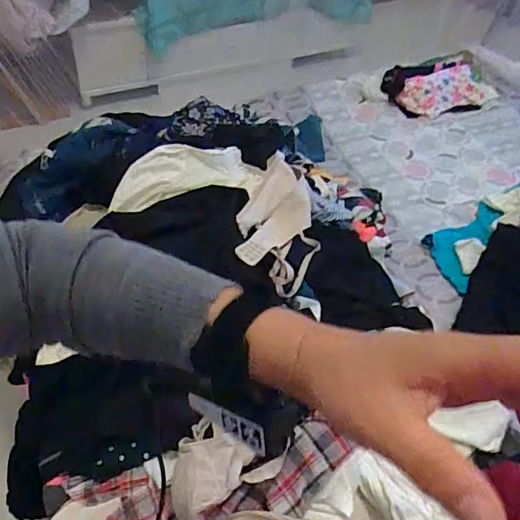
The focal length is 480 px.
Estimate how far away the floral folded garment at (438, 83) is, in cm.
158.5
